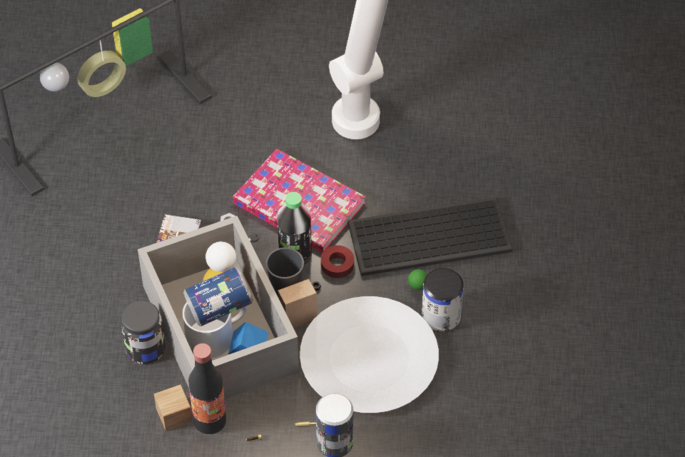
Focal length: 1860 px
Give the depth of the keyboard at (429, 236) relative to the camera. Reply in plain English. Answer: Roughly 3.62 m from the viewpoint.
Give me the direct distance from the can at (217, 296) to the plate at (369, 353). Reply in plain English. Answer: That's roughly 0.32 m.
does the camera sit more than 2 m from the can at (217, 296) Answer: Yes
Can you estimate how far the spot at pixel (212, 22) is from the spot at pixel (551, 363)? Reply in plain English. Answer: 1.10 m
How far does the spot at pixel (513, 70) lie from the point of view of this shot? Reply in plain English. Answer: About 3.91 m from the camera.
